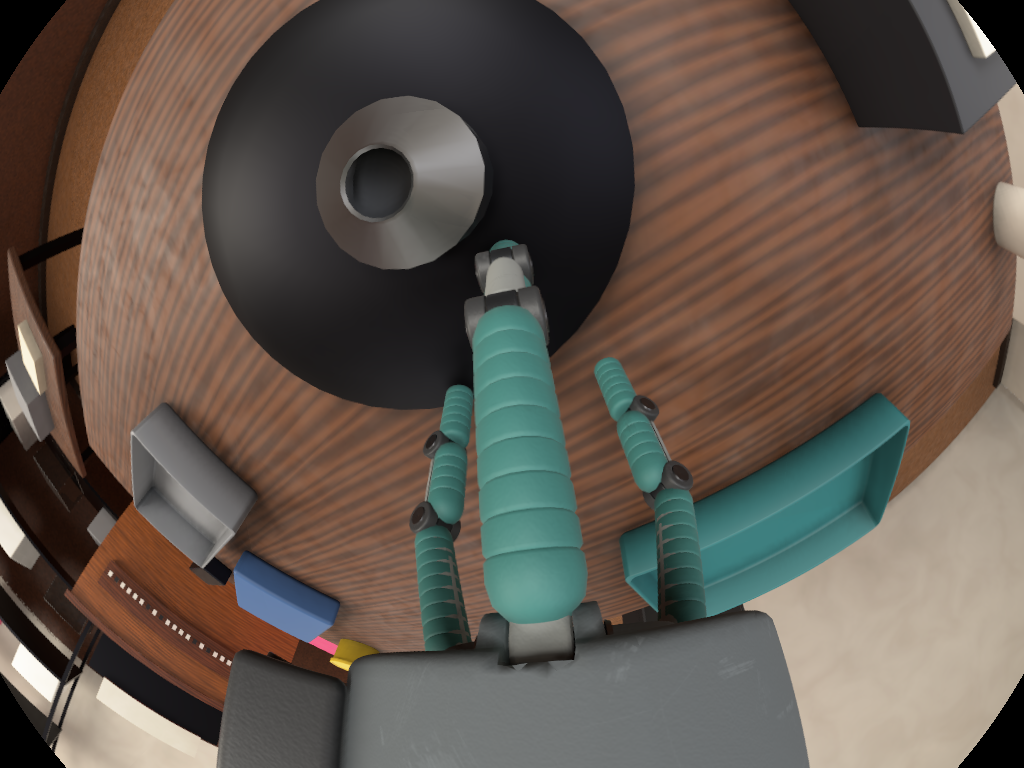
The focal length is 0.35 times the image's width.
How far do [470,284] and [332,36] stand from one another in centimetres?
15.3

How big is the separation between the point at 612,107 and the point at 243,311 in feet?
0.784

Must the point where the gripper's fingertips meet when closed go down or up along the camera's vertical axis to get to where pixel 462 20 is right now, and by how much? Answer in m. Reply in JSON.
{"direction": "up", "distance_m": 0.145}

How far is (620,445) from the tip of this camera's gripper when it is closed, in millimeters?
115

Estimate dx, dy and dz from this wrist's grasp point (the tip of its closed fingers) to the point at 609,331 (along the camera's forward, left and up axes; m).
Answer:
(0.026, -0.050, 0.017)

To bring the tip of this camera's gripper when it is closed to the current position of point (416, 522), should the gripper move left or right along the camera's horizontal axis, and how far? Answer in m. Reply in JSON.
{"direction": "left", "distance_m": 0.046}

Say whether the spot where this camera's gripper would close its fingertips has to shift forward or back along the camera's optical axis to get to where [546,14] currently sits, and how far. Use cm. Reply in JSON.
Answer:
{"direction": "back", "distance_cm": 7.8}

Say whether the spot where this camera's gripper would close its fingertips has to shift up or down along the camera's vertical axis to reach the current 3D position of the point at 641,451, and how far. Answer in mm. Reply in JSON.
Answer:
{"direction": "down", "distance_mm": 42}

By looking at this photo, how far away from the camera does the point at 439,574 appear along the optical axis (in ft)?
0.368

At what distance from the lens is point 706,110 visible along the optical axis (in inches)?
5.07

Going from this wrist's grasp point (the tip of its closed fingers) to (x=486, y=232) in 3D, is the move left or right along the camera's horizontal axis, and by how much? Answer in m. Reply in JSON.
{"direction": "left", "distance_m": 0.019}

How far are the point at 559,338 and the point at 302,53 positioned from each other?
209 mm

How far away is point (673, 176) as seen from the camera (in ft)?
0.497

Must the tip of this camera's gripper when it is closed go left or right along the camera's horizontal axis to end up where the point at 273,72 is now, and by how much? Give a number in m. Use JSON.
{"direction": "left", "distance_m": 0.130}

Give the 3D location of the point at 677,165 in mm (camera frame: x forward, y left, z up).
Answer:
(148, -87, 115)

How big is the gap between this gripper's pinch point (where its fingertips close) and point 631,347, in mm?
72

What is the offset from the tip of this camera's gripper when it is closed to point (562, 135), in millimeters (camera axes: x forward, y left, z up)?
(-50, -14, 92)

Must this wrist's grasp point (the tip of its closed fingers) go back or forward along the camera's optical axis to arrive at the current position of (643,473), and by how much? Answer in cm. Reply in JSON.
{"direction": "back", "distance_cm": 4.4}

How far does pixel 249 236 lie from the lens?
150 mm

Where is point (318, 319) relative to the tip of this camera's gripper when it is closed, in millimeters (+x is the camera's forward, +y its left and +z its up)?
(0, 115, 22)
